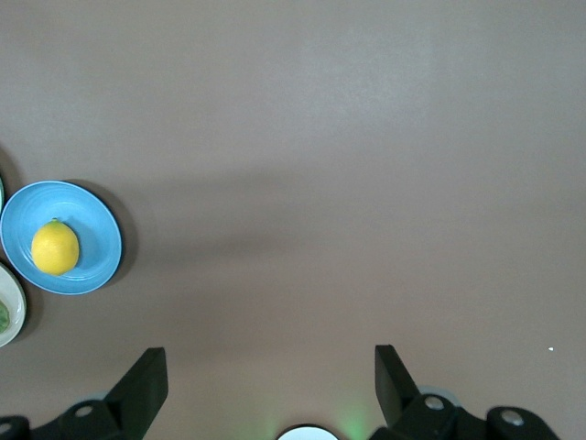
[request] Give me the depth of the blue plate @ 41,202. Give it in cm.
[reply] About 58.0 cm.
[request] The lemon @ 56,245 — how wide is it in reality in cm?
[reply] About 7.4 cm.
